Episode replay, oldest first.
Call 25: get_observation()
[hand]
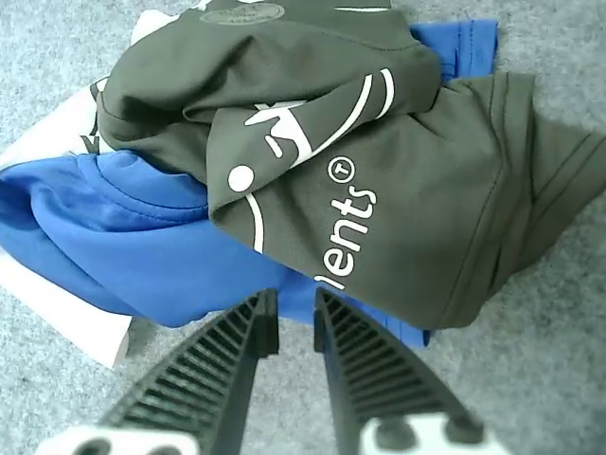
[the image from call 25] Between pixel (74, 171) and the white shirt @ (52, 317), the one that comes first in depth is pixel (74, 171).
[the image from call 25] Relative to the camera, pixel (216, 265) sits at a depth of 18.8 centimeters.
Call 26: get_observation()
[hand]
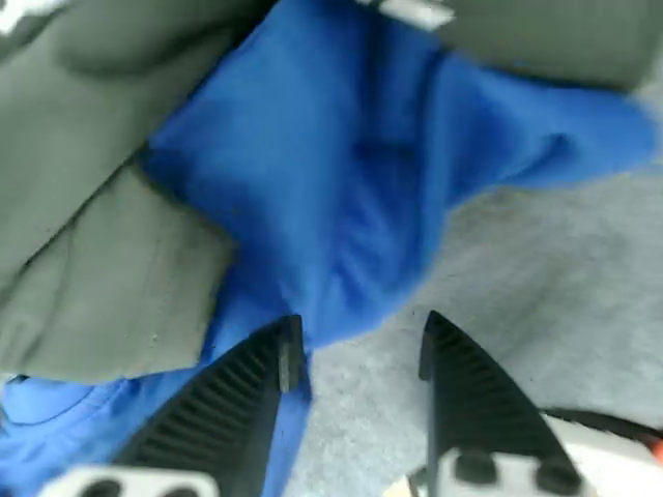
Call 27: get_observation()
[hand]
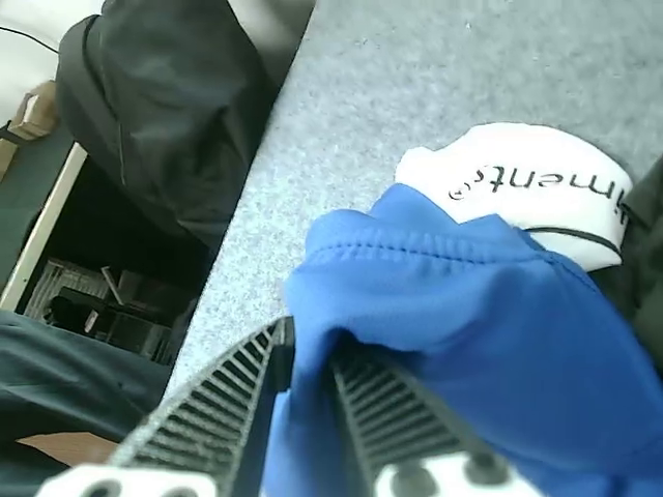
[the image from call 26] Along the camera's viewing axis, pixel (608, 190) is 16.3 centimeters out.
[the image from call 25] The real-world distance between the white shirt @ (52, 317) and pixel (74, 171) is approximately 9.0 centimeters.
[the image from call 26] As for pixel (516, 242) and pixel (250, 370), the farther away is pixel (516, 242).
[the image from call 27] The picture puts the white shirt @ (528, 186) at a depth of 23.7 centimeters.
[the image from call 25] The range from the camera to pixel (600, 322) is 20.4 centimeters.
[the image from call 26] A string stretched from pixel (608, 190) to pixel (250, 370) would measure 13.7 centimeters.
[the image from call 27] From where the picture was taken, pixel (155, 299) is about 148.1 centimeters away.
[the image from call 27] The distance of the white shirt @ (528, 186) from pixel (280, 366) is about 17.5 centimeters.
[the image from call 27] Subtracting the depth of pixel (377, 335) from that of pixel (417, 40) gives 26.3 centimeters.
